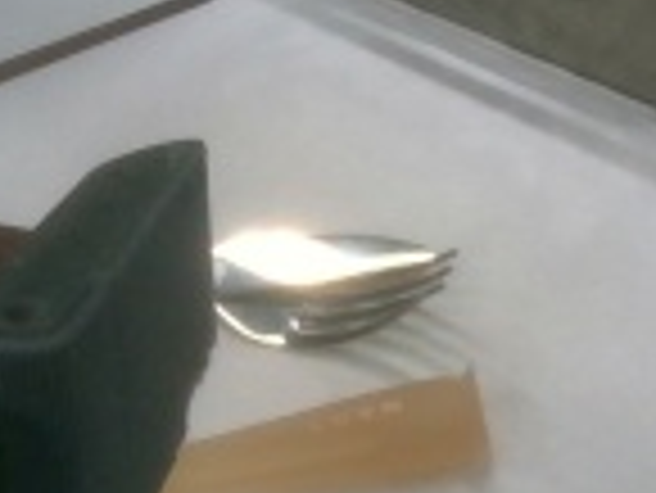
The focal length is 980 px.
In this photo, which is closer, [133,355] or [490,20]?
[133,355]

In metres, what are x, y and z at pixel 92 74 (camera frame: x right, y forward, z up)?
(-0.079, 0.336, 0.059)

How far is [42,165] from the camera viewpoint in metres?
0.309

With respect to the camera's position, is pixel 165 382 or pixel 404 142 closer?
pixel 165 382

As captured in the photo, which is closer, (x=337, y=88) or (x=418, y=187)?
(x=418, y=187)

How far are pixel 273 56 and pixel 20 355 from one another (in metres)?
0.267

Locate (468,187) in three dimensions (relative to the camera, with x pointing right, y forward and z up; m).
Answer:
(0.039, 0.268, 0.016)

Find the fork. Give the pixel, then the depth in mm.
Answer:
[337,273], 253 mm

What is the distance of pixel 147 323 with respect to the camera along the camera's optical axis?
8.4cm

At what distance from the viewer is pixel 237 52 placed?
0.330 meters

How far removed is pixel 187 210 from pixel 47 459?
0.029 metres

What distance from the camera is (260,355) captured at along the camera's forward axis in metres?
0.244

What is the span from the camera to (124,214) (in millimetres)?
85

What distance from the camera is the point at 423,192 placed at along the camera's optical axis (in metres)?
0.269

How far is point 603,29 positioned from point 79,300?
0.732 ft

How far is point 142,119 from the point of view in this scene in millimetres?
315

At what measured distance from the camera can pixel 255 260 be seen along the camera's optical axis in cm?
26.4

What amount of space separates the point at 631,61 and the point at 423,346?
0.101 m
